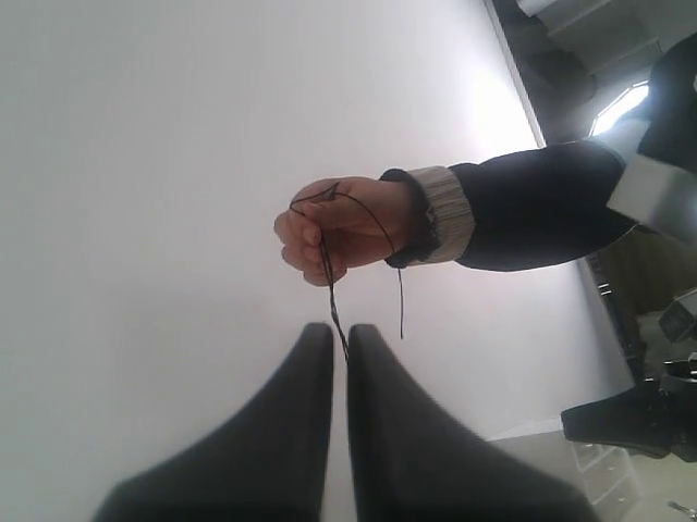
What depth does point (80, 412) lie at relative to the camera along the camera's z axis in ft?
2.249

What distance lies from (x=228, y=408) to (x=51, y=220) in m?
0.379

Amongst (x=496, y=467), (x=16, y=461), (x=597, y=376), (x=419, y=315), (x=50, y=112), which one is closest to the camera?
(x=496, y=467)

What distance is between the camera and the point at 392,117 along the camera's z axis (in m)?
1.503

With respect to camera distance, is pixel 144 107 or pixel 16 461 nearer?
pixel 16 461

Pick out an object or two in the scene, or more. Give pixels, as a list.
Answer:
- dark sleeve (523,207)
- string (330,285)

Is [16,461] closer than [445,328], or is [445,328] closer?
[16,461]

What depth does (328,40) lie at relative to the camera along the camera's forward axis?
4.502 ft

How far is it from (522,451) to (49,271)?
3.750ft

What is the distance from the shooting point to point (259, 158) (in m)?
1.054

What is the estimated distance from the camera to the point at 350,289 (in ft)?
3.890

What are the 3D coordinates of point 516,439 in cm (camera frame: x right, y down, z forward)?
(42.7, 51.0, 135.5)

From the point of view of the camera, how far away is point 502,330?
168.5 cm

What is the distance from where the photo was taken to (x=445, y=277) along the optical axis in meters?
1.529

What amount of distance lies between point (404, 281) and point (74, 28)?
34.94 inches

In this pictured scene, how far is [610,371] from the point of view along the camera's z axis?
232.8cm

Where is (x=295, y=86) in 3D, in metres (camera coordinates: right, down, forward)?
(-0.115, -0.339, 1.209)

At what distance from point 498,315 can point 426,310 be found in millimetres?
408
